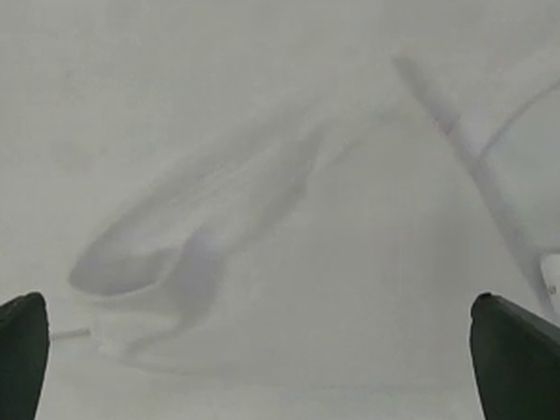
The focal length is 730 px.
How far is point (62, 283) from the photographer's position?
31.8 centimetres

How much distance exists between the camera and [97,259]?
0.313 meters

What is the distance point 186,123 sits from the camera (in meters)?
0.293

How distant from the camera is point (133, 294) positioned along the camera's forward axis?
313mm

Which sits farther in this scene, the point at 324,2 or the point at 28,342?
the point at 324,2

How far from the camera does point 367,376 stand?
300mm

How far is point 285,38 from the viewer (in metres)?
0.279

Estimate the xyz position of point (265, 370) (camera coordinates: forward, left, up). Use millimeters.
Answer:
(308, 6, -68)

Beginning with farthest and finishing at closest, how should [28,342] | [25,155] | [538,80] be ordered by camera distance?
1. [25,155]
2. [538,80]
3. [28,342]

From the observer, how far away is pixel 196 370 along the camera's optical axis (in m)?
0.314

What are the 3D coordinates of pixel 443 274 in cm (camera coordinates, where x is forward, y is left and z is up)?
(28.5, -6.3, -2.5)

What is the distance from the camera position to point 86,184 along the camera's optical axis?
306mm

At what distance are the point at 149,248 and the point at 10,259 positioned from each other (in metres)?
0.066

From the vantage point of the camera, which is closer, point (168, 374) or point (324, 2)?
point (324, 2)

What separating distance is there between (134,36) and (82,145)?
0.051 m

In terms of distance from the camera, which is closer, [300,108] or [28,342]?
[28,342]

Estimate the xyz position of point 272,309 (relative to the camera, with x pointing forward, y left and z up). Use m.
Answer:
(0.302, 0.003, -0.041)

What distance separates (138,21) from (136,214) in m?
0.078

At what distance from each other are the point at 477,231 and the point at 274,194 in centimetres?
7.9

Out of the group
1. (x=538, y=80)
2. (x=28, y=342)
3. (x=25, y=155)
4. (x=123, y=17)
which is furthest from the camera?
(x=25, y=155)

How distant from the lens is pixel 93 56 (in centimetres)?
29.5

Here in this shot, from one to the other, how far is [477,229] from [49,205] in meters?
0.177

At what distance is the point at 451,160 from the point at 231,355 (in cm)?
12.1
